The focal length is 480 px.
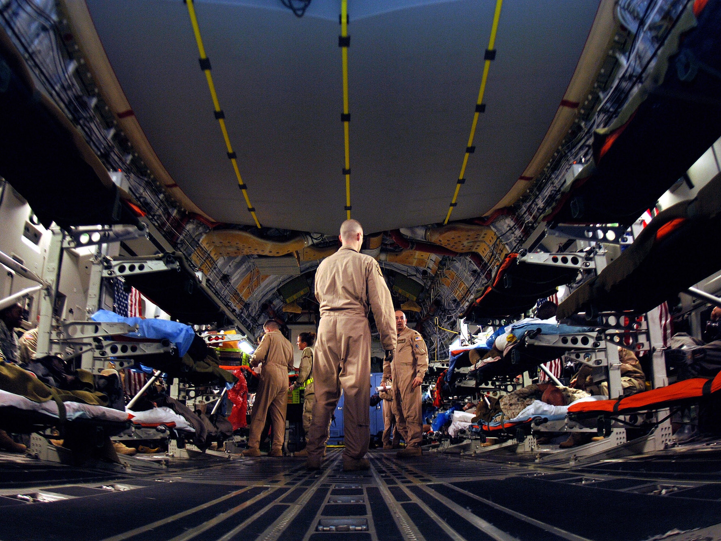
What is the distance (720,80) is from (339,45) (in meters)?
3.50

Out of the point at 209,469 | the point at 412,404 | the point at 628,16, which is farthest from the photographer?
the point at 412,404

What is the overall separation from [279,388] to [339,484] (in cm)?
489

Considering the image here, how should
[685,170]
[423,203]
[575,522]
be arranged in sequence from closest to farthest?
[575,522], [685,170], [423,203]

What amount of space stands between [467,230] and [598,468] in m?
6.56

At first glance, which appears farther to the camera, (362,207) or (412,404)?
(362,207)

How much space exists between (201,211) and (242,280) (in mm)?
3551

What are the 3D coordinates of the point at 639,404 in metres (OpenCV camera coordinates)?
(1.60, 0.77, 2.78)

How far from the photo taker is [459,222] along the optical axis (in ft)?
29.2

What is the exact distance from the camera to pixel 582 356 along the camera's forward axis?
4310 millimetres

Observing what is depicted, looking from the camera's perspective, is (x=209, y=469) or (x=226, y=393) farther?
(x=226, y=393)

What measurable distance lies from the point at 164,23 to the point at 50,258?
96.9 inches

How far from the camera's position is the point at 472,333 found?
11911 mm

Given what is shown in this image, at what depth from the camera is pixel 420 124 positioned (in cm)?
596

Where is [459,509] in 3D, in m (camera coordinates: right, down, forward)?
(0.32, 0.78, 1.59)

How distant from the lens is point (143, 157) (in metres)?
6.72

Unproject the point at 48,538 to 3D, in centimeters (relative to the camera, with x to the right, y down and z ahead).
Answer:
(-72, 62, 112)

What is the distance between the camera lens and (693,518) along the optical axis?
120 cm

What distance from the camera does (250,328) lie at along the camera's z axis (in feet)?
41.4

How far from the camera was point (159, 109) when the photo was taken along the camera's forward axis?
583 centimetres

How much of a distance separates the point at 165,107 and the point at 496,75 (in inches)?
152

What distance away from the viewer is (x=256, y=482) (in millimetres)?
2567

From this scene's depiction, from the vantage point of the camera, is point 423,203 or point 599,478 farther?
point 423,203
